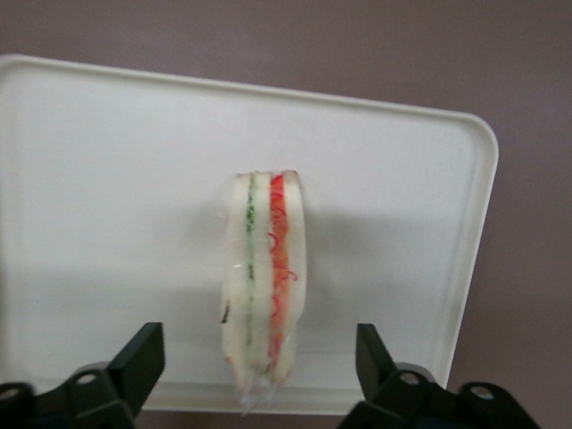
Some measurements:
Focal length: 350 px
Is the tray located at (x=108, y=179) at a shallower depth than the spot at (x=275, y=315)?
no
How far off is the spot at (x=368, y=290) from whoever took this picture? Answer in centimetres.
approximately 29.4 centimetres
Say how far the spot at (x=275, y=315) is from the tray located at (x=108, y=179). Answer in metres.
approximately 0.161 metres
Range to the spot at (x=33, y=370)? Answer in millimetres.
approximately 282 millimetres
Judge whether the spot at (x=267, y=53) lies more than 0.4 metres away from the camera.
no
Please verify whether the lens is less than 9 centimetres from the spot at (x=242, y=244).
no
